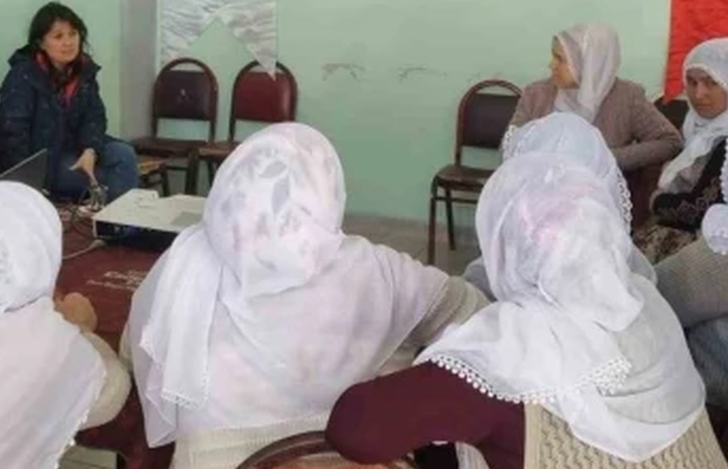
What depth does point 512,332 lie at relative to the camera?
1.53m

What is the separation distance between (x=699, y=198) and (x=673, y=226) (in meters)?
0.12

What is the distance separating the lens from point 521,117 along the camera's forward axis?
167 inches

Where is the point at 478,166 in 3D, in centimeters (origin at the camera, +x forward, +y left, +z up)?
(507, -47, 28)

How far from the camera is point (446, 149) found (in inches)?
205

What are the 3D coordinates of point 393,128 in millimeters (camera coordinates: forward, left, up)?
(5258, -127, 459)

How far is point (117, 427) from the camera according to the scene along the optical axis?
202cm

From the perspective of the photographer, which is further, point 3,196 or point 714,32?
point 714,32

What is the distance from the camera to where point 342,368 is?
5.92 feet

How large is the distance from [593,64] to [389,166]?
1.42 m

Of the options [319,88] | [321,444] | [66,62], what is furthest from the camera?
[319,88]

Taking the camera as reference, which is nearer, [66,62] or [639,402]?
[639,402]

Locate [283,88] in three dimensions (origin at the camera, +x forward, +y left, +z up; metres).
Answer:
(5.27, 0.35, 0.64)

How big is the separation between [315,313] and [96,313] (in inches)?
24.0

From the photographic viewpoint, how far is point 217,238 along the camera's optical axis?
1.80 m

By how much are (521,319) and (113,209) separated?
1324 mm

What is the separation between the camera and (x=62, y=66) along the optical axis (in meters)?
4.29

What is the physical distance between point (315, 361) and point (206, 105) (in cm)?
369

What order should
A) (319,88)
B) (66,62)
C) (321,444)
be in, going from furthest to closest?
(319,88) → (66,62) → (321,444)

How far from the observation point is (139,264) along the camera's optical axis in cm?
249

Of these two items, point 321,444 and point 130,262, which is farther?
point 130,262

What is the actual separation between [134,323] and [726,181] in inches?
48.0

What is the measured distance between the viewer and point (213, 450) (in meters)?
1.74
